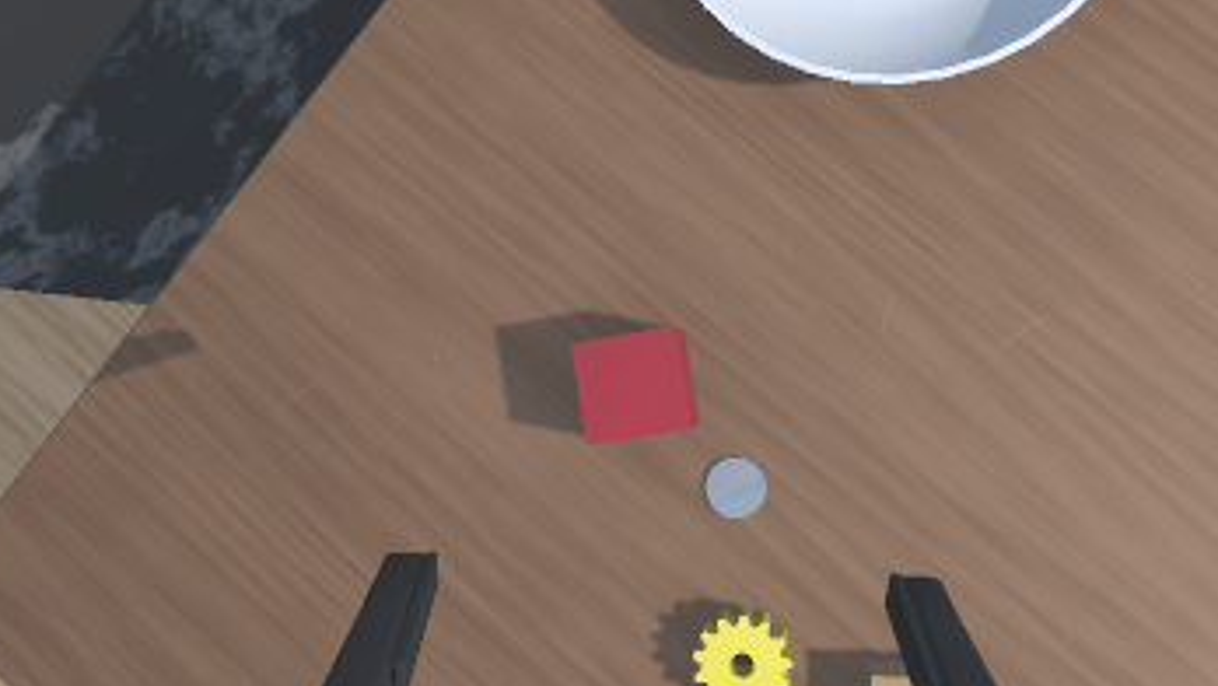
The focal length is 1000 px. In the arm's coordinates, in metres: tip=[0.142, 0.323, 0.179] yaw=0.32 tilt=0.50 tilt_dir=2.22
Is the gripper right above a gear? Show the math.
Gear: at (733, 673)
Where the gripper would land: (734, 470)
Gap right in the image ≈ 0.003 m
Gap up in the image ≈ -0.074 m
Image right, in the arm's axes = (cos(yaw), sin(yaw)) = (cos(0.32), sin(0.32)) = (0.949, 0.315)
Image up, in the arm's axes = (-sin(yaw), cos(yaw)) = (-0.315, 0.949)
Move = gap right × image right + gap up × image up = 0.003 × (0.949, 0.315) + (-0.074) × (-0.315, 0.949) = (0.026, -0.069) m
Goal = tip + move = (0.142, 0.323) + (0.026, -0.069) = (0.168, 0.254) m
Length of the move = √(0.026² + (-0.069)²) = 0.074 m
Lined up (within 0.02 m)? 0.074 ≥ 0.02, so no
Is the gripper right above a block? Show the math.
Block: at (635, 386)
Where the gripper would land: (734, 470)
Gap right in the image ≈ -0.036 m
Gap up in the image ≈ 0.031 m
Image right, in the arm's axes = (cos(yaw), sin(yaw)) = (cos(0.32), sin(0.32)) = (0.949, 0.315)
Image up, in the arm's axes = (-sin(yaw), cos(yaw)) = (-0.315, 0.949)
Move = gap right × image right + gap up × image up = -0.036 × (0.949, 0.315) + 0.031 × (-0.315, 0.949) = (-0.044, 0.018) m
Goal = tip + move = (0.142, 0.323) + (-0.044, 0.018) = (0.098, 0.341) m
Length of the move = √((-0.044)² + 0.018²) = 0.048 m
Lined up (within 0.02 m)? 0.048 ≥ 0.02, so no
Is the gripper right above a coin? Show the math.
Coin: at (736, 488)
Where the gripper would land: (734, 470)
Gap right in the image ≈ 0.001 m
Gap up in the image ≈ -0.007 m
Image right, in the arm's axes = (cos(yaw), sin(yaw)) = (cos(0.32), sin(0.32)) = (0.949, 0.315)
Image up, in the arm's axes = (-sin(yaw), cos(yaw)) = (-0.315, 0.949)
Move = gap right × image right + gap up × image up = 0.001 × (0.949, 0.315) + (-0.007) × (-0.315, 0.949) = (0.003, -0.006) m
Goal = tip + move = (0.142, 0.323) + (0.003, -0.006) = (0.145, 0.317) m
Length of the move = √(0.003² + (-0.006)²) = 0.007 m
Lined up (within 0.02 m)? 0.007 < 0.02, so yes
